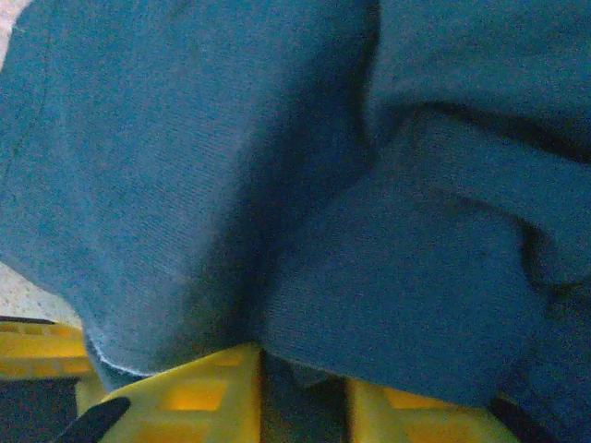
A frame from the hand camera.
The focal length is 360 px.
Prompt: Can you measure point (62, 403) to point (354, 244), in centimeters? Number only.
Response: 14

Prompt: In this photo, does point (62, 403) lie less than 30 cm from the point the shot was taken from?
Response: yes

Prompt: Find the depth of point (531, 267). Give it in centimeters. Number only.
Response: 7

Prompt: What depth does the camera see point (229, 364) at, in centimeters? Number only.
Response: 8

